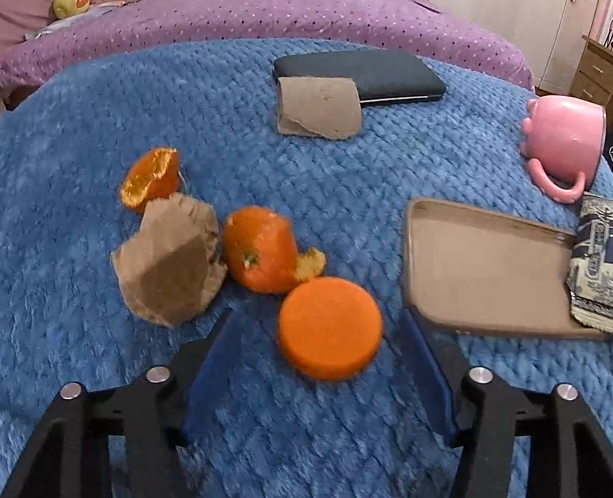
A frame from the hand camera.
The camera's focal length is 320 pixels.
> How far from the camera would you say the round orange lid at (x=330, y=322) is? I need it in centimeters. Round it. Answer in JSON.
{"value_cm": 11}
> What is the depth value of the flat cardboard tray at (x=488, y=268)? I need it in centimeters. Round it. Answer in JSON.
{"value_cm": 14}
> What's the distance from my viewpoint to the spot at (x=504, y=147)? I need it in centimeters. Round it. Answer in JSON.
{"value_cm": 23}
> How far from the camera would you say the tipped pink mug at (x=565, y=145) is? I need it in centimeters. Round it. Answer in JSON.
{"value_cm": 18}
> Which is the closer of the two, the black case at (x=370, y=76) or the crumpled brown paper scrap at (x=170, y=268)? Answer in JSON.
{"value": "crumpled brown paper scrap"}
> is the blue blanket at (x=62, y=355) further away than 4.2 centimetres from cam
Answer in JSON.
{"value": true}
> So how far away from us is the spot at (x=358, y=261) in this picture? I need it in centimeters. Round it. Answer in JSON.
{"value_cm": 15}
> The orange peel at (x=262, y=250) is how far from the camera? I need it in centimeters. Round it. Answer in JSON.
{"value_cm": 12}
